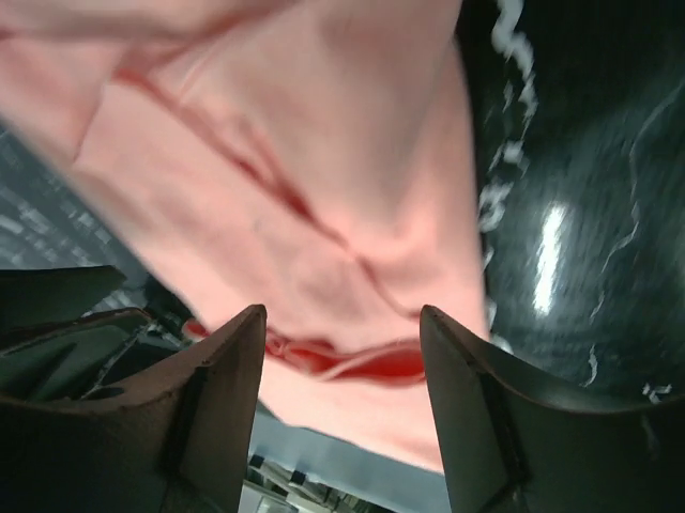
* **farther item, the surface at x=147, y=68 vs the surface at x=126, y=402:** the surface at x=147, y=68
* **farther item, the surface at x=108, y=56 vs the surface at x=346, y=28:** the surface at x=108, y=56
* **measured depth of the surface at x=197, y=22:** 13.0 cm
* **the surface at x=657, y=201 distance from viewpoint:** 12.8 cm
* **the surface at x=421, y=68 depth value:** 11.9 cm
